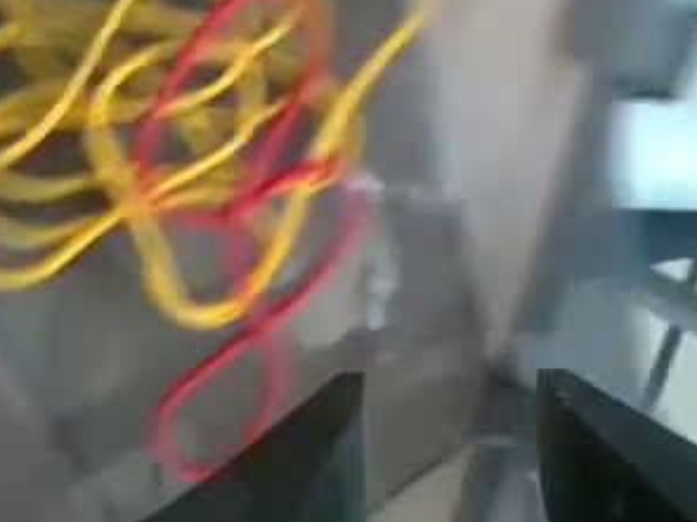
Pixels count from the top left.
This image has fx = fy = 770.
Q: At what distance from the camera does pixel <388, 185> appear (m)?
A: 0.202 meters.
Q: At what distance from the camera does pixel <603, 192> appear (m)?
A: 0.248 meters.
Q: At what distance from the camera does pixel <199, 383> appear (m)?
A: 0.188 meters.
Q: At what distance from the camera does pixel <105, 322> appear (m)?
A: 0.171 meters.
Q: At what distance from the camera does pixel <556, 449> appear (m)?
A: 0.094 meters.
